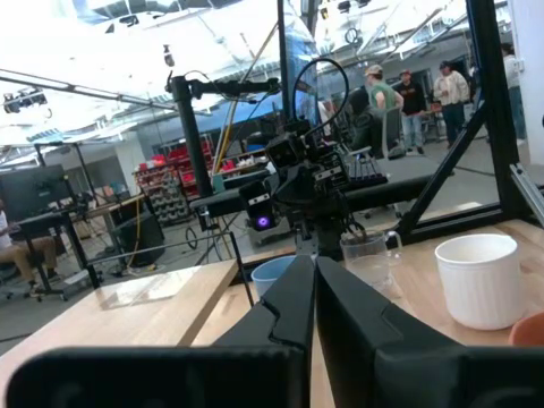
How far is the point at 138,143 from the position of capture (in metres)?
4.092

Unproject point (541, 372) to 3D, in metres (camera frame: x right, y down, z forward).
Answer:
(0.026, 0.016, 0.034)

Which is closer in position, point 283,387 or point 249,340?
point 283,387

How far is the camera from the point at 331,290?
81 millimetres

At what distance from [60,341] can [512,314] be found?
1.958 ft

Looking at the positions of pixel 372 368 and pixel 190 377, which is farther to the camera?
pixel 372 368

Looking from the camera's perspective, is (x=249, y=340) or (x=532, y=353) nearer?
(x=532, y=353)

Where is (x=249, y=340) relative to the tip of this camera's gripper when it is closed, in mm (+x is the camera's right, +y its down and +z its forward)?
(-16, 2, -50)

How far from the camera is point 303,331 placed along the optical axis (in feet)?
0.204

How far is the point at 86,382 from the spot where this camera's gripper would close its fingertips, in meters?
0.080

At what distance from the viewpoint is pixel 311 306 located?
73mm

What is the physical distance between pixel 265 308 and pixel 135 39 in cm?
443.6

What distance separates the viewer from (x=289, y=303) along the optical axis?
0.073 m

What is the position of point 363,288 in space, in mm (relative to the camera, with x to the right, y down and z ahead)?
(20, 19, 80)

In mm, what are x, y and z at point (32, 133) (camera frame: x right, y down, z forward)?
(-2604, -770, 4017)

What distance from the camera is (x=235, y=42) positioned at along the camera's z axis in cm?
398.2

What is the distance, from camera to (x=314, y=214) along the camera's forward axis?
515mm

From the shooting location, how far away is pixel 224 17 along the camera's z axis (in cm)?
391.1

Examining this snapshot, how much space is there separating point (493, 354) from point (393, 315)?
0.034 metres

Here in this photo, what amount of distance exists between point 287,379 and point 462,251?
44.1 cm

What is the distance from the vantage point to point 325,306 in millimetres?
84
